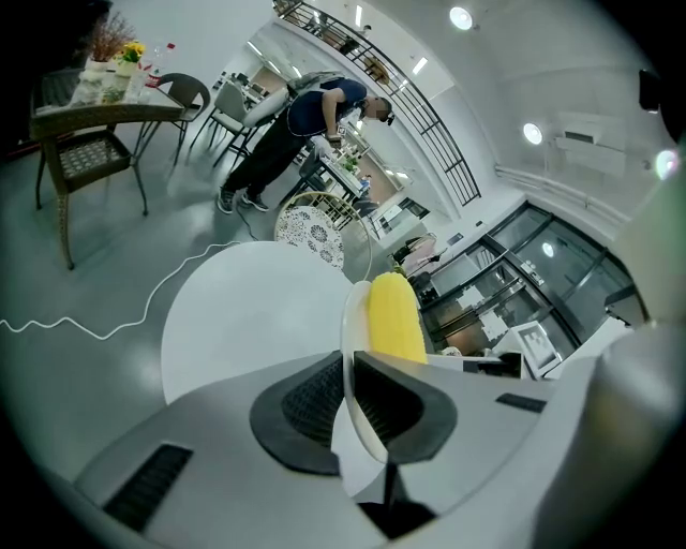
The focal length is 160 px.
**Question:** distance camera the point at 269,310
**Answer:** 0.24 meters

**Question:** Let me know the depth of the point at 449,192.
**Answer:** 4.02 meters

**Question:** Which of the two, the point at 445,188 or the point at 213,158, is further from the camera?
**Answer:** The point at 445,188

